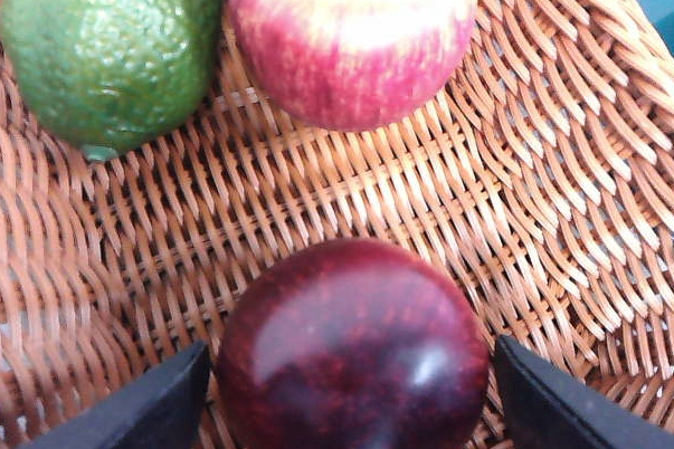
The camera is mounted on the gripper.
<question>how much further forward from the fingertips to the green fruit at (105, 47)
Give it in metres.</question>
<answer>0.029m</answer>
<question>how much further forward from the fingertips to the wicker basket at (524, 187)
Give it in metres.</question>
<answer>0.060m</answer>
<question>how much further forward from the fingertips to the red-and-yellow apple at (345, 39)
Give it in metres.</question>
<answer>0.020m</answer>
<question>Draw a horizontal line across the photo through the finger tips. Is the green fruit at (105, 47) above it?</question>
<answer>Yes</answer>
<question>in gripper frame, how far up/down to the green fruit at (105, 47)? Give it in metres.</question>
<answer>Up: 0.069m</answer>
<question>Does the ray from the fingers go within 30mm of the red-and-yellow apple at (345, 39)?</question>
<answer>No</answer>
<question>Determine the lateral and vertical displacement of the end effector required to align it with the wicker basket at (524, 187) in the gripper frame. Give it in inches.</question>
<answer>Right: 2.2in, up: 1.0in</answer>
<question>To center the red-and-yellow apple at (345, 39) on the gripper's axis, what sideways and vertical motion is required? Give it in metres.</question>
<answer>Left: 0.003m, up: 0.071m</answer>
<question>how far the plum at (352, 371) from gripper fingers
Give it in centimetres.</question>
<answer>2.5cm</answer>
